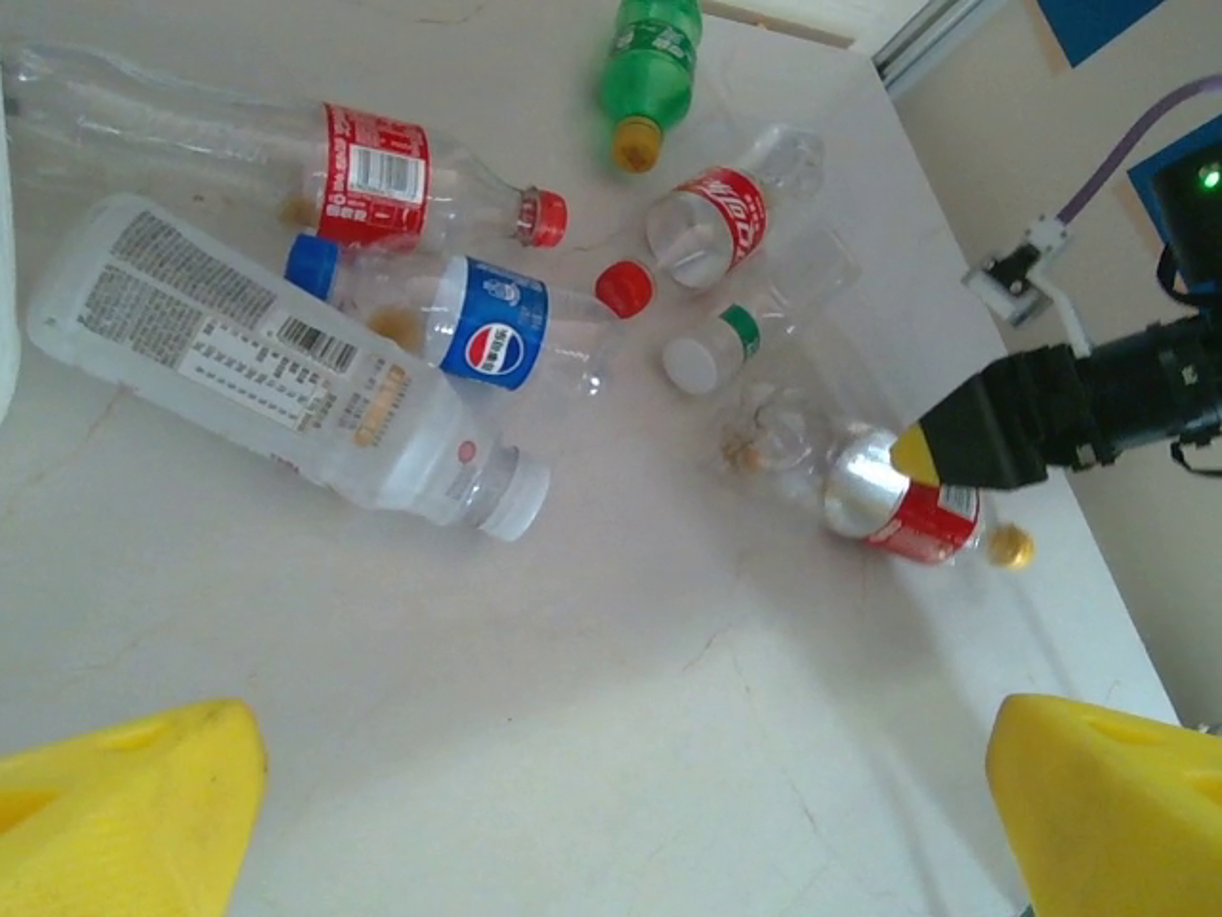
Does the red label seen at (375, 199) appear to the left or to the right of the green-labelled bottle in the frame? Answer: Left
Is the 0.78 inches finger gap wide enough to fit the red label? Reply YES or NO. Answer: NO
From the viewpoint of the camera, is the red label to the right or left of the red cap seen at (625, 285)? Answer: Left
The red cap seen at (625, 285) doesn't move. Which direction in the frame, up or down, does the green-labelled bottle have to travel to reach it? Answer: Down
